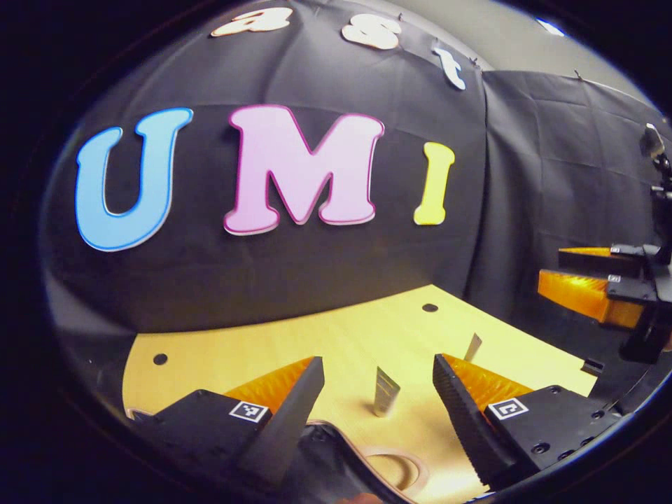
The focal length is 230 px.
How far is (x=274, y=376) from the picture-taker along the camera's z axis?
10.5 cm

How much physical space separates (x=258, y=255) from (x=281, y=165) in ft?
0.75

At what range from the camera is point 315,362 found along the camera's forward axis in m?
0.12

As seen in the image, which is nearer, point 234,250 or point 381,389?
point 381,389

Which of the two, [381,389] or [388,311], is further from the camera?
[388,311]

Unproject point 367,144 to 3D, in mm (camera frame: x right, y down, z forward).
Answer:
(64, -286, 465)

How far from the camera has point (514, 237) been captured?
0.63m

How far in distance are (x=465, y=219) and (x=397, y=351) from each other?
535mm

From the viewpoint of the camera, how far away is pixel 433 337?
1.576ft

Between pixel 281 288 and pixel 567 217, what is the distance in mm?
922

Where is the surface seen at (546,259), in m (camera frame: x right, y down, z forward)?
(0.713, 0.026, 0.516)

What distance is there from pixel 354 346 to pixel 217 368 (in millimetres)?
336

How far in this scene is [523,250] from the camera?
597 mm

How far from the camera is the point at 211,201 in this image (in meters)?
0.42

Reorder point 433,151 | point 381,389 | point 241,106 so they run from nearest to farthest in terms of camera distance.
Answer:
point 381,389
point 241,106
point 433,151

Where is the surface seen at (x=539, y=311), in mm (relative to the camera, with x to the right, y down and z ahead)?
(742, 256, 548)

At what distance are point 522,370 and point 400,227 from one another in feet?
1.74

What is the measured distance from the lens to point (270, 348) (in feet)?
1.56

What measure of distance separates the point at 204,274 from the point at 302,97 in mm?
508

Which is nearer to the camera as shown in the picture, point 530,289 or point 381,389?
point 381,389

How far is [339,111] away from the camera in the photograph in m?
0.42

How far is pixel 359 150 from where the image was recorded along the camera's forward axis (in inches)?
18.36

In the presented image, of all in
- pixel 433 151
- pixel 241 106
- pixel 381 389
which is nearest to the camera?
pixel 381 389
